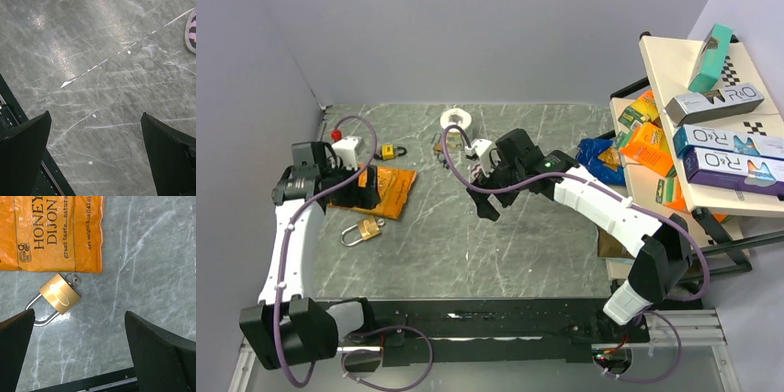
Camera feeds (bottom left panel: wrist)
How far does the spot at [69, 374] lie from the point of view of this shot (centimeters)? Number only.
34
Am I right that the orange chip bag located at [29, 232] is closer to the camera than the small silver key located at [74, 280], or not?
yep
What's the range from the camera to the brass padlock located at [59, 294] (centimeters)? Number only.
30
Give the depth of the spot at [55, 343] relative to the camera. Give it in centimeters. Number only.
33
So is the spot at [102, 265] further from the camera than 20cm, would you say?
yep
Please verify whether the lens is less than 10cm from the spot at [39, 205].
nope
